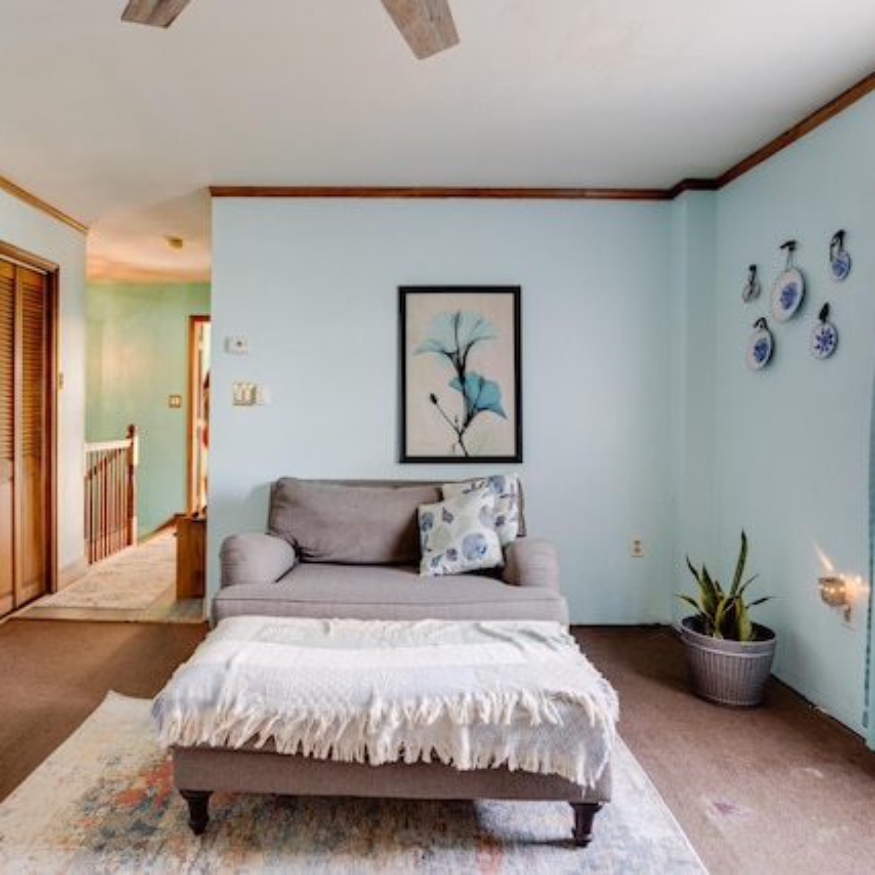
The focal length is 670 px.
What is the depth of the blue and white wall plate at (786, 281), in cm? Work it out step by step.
Opposite edges: (796, 240), (778, 321)
Physical span ~ 36.3 cm
Span in the image = sqrt((796 - 778)**2 + (321 - 240)**2) = 83 px
Depth = focal length * physical span / span in the image = 670 * 36.3 / 83 = 293.0 cm
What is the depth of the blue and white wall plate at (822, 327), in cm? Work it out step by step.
Opposite edges: (824, 303), (824, 359)
Physical span ~ 22.7 cm
Span in the image = 359 - 303 = 56 px
Depth = focal length * physical span / span in the image = 670 * 22.7 / 56 = 271.6 cm
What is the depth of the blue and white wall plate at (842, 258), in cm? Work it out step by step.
Opposite edges: (840, 229), (840, 281)
Physical span ~ 20.4 cm
Span in the image = 281 - 229 = 52 px
Depth = focal length * physical span / span in the image = 670 * 20.4 / 52 = 262.8 cm
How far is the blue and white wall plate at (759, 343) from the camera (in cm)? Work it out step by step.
Opposite edges: (763, 316), (756, 370)
Physical span ~ 25.7 cm
Span in the image = sqrt((763 - 756)**2 + (370 - 316)**2) = 54 px
Depth = focal length * physical span / span in the image = 670 * 25.7 / 54 = 318.9 cm
